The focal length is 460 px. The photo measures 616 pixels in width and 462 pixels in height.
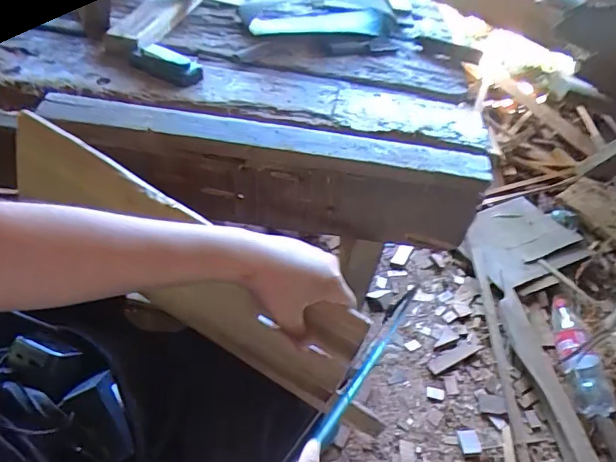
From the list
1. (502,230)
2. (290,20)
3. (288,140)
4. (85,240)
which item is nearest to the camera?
(85,240)

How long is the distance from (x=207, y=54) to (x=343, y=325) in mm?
508

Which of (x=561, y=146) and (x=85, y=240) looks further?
(x=561, y=146)

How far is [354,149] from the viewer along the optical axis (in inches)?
24.43

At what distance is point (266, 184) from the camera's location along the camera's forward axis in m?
0.633

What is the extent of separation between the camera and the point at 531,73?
90.67 inches

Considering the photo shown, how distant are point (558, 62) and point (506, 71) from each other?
0.742 feet

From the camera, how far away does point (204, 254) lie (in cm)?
40.6

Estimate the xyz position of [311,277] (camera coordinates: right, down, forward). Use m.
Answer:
(0.003, 0.044, 0.444)

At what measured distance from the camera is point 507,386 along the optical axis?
118.3 cm

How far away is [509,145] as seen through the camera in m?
1.834

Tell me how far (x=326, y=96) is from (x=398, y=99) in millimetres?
111

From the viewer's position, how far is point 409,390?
1.172m

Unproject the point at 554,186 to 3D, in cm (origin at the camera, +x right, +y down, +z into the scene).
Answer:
(96.1, -17.5, 180.6)

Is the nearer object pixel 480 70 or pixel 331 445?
pixel 331 445

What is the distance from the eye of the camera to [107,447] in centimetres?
39.8

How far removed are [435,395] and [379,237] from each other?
64.6 centimetres

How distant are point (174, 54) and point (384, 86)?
1.110 feet

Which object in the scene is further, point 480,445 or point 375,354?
point 480,445

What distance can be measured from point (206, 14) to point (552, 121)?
1.866 meters

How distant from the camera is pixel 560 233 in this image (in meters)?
1.548

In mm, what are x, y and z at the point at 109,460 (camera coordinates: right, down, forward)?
(-169, 194, 394)

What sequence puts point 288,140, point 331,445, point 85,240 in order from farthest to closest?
point 331,445 > point 288,140 > point 85,240
